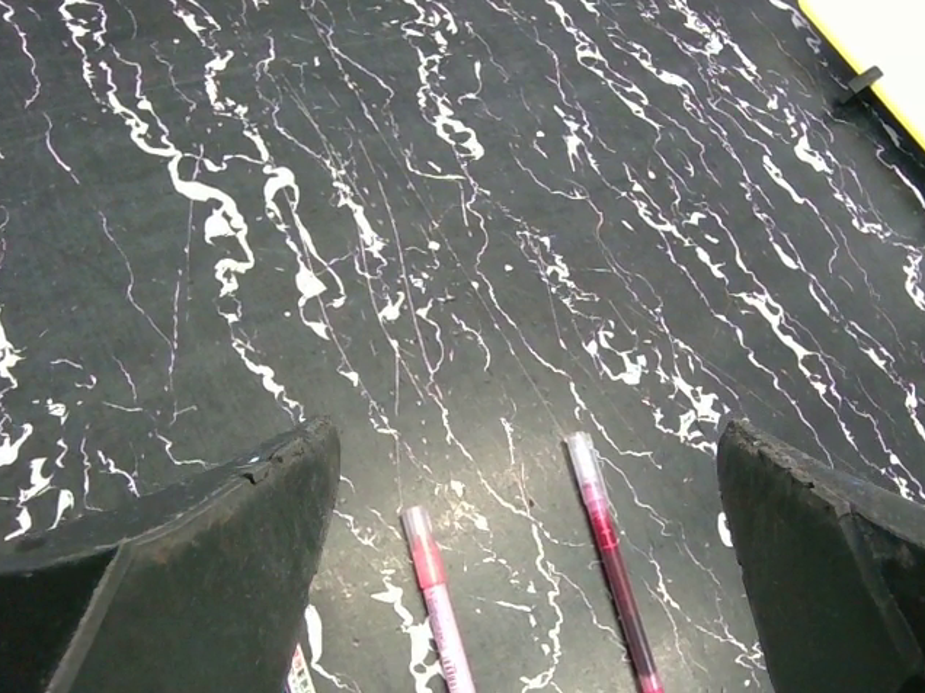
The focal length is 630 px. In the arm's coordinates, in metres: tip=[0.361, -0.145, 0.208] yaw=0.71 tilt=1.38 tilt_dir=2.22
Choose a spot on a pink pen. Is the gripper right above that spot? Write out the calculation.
Pink pen: at (588, 478)
Spot straight below the gripper: (419, 563)
Gap right in the image ≈ 0.090 m
Gap up in the image ≈ 0.052 m
Image right, in the arm's axes = (cos(yaw), sin(yaw)) = (cos(0.71), sin(0.71)) = (0.758, 0.652)
Image up, in the arm's axes = (-sin(yaw), cos(yaw)) = (-0.652, 0.758)
Move = gap right × image right + gap up × image up = 0.090 × (0.758, 0.652) + 0.052 × (-0.652, 0.758) = (0.034, 0.098) m
New position = tip + move = (0.361, -0.145) + (0.034, 0.098) = (0.395, -0.047) m
Distance to move = √(0.034² + 0.098²) = 0.104 m
Lined up (within 0.02 m)? 0.104 ≥ 0.02, so no
